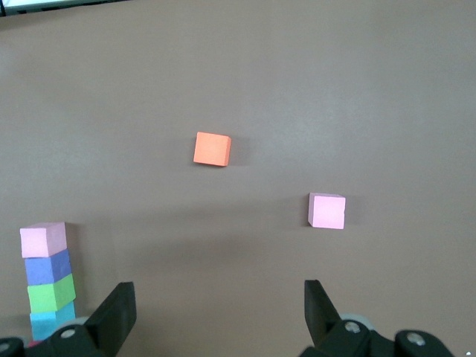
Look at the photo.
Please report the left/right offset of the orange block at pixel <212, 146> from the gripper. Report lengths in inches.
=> 1.5 inches to the left
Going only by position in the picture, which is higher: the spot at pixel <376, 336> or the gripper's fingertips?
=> the gripper's fingertips
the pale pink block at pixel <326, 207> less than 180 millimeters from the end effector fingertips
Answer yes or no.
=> no
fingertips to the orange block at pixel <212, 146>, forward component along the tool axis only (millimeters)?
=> 413 millimeters
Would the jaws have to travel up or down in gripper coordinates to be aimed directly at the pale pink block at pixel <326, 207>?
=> down
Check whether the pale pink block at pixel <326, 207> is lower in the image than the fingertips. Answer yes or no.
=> no
